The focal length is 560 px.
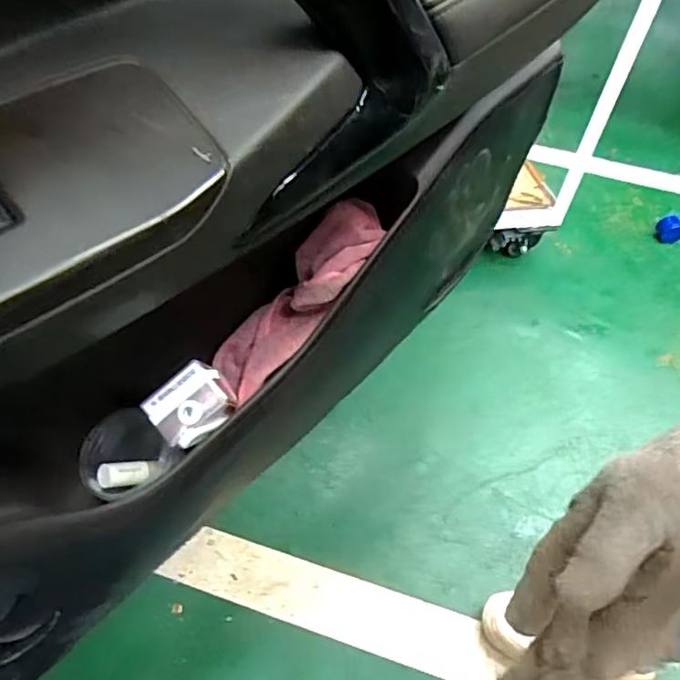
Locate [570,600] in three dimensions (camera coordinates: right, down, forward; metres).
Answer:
(0.120, 0.136, 0.291)

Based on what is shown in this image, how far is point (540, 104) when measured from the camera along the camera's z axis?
506 millimetres

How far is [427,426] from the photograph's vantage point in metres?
1.152

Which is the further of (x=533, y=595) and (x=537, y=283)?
(x=537, y=283)

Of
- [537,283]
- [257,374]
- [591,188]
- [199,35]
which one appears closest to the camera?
[199,35]

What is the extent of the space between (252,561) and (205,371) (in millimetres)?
664

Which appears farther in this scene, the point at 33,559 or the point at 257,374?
the point at 257,374

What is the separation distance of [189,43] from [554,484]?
1044 mm

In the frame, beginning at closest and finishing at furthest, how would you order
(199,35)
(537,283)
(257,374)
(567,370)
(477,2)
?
(199,35), (477,2), (257,374), (567,370), (537,283)

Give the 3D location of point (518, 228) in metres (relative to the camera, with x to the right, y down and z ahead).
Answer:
(0.458, -0.287, 1.435)

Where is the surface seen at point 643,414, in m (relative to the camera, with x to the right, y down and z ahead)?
(0.654, 0.160, 1.205)

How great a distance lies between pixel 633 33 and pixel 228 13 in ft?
3.664

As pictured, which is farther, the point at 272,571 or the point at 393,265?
the point at 272,571

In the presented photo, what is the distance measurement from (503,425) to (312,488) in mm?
425

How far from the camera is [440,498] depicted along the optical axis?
1046 millimetres

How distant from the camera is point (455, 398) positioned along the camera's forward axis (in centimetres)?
119.8

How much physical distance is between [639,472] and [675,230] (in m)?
1.581

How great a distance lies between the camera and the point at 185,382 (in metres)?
0.385

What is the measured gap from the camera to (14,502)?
12.59 inches

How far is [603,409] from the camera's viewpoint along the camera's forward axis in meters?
1.199

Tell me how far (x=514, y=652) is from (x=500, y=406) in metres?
0.480

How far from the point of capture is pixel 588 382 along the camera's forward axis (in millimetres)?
1258

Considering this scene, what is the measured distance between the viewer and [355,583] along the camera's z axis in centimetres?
94.4
